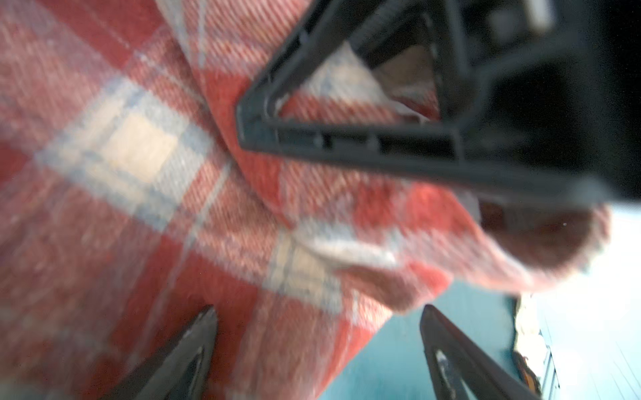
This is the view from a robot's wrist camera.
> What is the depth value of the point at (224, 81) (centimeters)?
8.4 centimeters.
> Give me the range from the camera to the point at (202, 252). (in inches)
3.9 inches.
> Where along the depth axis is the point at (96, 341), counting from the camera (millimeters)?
76 millimeters.
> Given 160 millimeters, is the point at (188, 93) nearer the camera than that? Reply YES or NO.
YES.
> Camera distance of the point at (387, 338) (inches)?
6.8 inches.
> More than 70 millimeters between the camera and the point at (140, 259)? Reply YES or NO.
YES.
